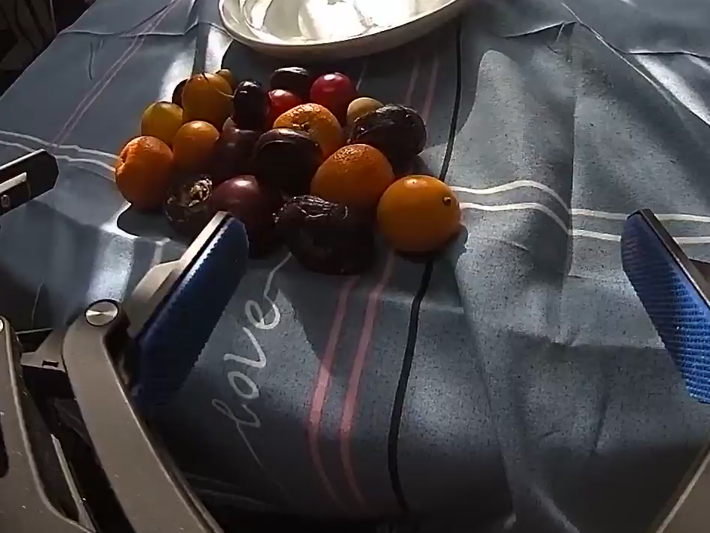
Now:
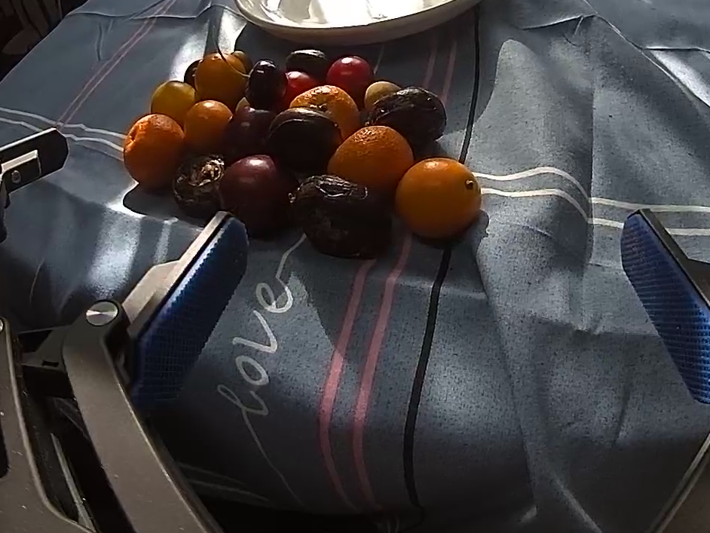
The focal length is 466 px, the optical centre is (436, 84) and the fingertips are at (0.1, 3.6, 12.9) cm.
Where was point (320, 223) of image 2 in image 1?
[303, 242]
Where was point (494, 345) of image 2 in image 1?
[473, 358]
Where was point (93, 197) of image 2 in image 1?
[88, 219]
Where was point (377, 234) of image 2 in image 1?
[360, 250]
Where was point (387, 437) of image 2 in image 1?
[372, 448]
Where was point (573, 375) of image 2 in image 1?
[551, 387]
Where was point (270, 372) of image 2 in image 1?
[260, 386]
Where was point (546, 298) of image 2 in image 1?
[524, 312]
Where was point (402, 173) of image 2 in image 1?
[382, 190]
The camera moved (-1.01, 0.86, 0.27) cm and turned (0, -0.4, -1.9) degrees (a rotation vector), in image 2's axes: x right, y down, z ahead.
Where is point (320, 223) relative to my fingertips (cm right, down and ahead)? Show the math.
In image 1: (303, 242)
Lens distortion: too large to triangulate
Estimated depth ≈ 19.5 cm
Right of the camera ≈ -5.1 cm
Down from the camera ≈ 6.1 cm
Offset = (right, down, depth) - fingertips = (-5.1, 6.1, 19.5) - (0.1, 3.6, 12.9) = (-5.2, 2.5, 6.6) cm
Between the fingers? no
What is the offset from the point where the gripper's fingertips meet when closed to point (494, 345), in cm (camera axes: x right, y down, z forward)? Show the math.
In image 1: (473, 358)
Lens distortion: too large to triangulate
Estimated depth ≈ 16.0 cm
Right of the camera ≈ 2.3 cm
Down from the camera ≈ 10.2 cm
Offset = (right, down, depth) - fingertips = (2.3, 10.2, 16.0) - (0.1, 3.6, 12.9) = (2.2, 6.6, 3.1) cm
Between the fingers? no
